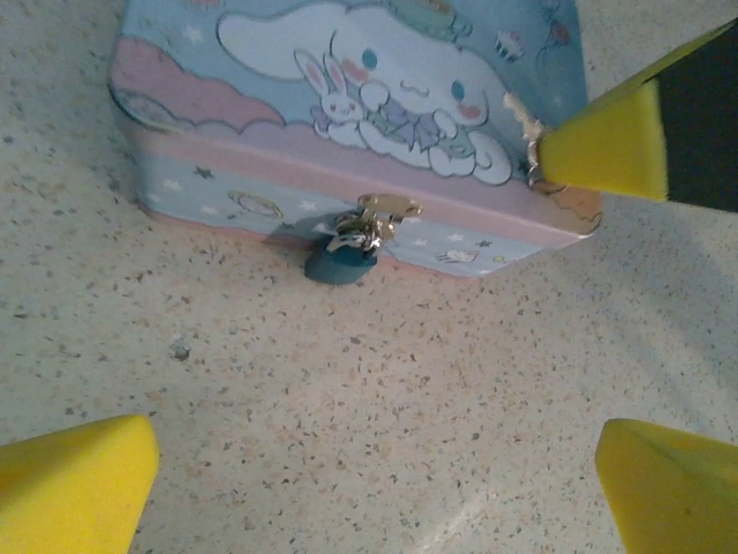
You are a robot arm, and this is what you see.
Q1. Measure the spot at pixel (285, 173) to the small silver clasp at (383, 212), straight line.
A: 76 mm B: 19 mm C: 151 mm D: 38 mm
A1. D

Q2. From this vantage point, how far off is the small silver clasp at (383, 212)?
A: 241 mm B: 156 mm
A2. B

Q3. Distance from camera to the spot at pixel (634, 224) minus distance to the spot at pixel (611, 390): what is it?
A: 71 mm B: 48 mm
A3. B

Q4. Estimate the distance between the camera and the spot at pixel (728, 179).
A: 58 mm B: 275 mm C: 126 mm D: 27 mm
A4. C

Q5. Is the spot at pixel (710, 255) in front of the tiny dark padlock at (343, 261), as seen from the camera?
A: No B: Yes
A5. A

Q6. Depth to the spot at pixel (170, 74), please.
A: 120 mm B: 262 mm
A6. A

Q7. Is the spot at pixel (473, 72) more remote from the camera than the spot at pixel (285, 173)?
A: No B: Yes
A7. B

